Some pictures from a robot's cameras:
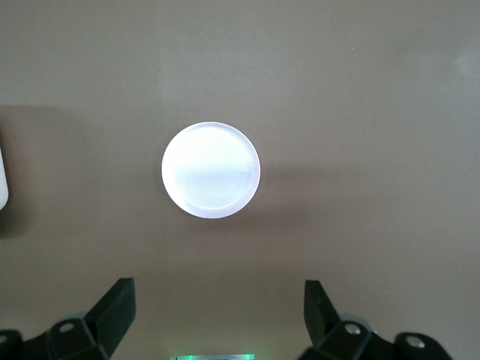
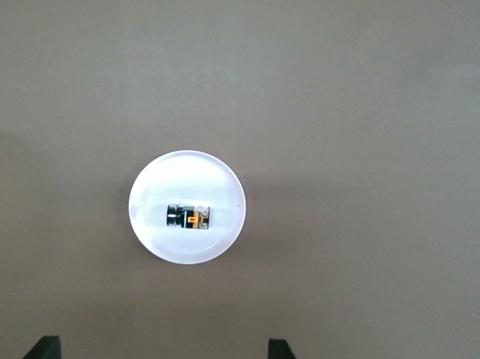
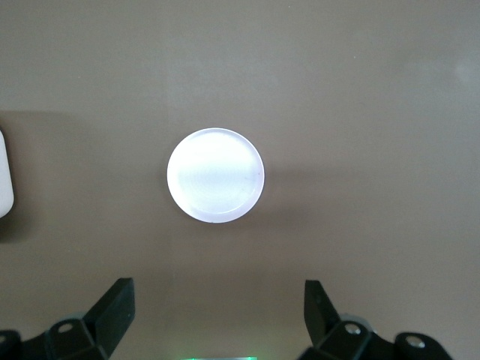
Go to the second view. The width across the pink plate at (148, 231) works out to 0.19 meters.
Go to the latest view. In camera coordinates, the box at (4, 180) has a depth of 0.53 meters.
